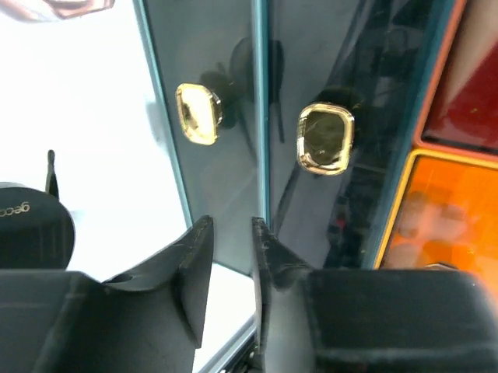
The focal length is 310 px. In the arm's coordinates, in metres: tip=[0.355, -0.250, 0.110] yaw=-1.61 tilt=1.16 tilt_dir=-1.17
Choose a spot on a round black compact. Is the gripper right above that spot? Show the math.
Round black compact: pixel (31, 233)
Spot straight below the gripper: (95, 184)
Gap right in the picture ≈ -0.053 m
Gap up in the picture ≈ 0.006 m, after correcting for the viewing angle (in raw pixels, the point is below the landing spot)
Picture right, in the arm's axes = (cos(yaw), sin(yaw)) = (cos(-1.61), sin(-1.61)) = (-0.039, -0.999)
Picture up, in the arm's axes = (-sin(yaw), cos(yaw)) = (0.999, -0.039)
Move = gap right * picture right + gap up * picture up = -0.053 * (-0.039, -0.999) + 0.006 * (0.999, -0.039) = (0.008, 0.053) m
Goal = tip + move = (0.355, -0.250) + (0.008, 0.053) = (0.363, -0.197) m
Length of the move = sqrt(0.008^2 + 0.053^2) = 0.054 m
Lined up (within 0.02 m)? 0.054 >= 0.02, so no
